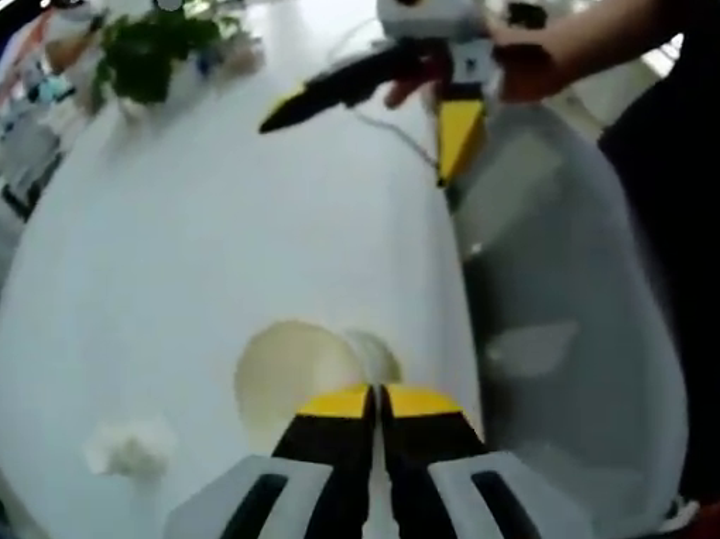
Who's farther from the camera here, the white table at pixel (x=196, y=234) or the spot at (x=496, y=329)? white table at pixel (x=196, y=234)
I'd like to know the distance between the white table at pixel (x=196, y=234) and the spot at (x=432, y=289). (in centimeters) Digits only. 31.5
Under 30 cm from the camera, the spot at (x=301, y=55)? no
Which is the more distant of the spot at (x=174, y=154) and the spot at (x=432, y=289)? spot at (x=174, y=154)
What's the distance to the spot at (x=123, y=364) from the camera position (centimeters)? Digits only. 28.7
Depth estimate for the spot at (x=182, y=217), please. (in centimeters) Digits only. 38.8
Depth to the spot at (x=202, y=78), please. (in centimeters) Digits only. 59.1
